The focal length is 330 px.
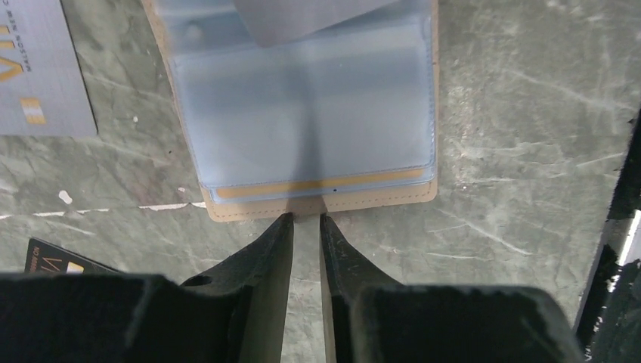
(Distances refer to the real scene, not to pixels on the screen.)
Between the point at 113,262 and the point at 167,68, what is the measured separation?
112 millimetres

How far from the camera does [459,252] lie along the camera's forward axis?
0.523 ft

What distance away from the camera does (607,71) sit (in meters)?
0.121

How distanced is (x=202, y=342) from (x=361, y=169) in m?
0.094

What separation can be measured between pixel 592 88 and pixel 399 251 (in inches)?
4.04

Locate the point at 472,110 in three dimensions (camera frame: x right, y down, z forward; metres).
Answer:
(0.062, -0.029, 0.130)

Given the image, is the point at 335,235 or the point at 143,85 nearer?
the point at 335,235

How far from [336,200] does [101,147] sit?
0.109 metres

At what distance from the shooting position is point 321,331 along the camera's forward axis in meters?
0.188

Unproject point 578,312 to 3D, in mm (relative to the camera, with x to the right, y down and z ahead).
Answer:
(137, 69, 171)

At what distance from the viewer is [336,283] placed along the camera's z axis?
0.240 ft

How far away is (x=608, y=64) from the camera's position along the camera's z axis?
0.120m

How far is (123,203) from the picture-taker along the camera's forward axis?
0.159 m

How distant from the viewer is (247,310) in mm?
60

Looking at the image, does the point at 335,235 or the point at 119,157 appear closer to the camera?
the point at 335,235

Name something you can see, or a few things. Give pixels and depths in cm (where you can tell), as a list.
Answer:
- open tan leather-like card holder (325, 203): 14.6 cm
- clear sleeve (302, 114)
- thin silver-grey credit card (302, 15): 11.0 cm
- grey marbled worktop (530, 151): 13.6 cm

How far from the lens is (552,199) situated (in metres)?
0.145
